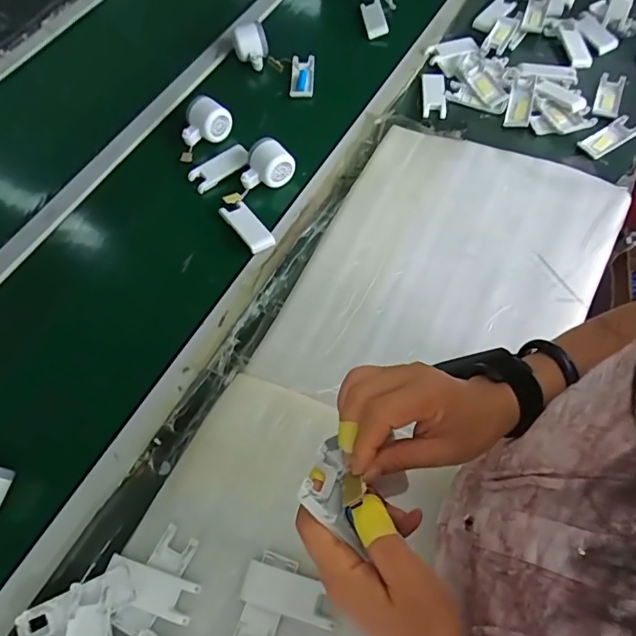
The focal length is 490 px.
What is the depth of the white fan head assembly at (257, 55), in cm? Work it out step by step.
Endpoints: (231, 33), (314, 84)
Actual size ~ 17.4 cm
Size in the image = sqrt((314 - 231)**2 + (84 - 33)**2) = 97 px
Depth = focal length * actual size / size in the image = 490 * 17.4 / 97 = 87.9 cm
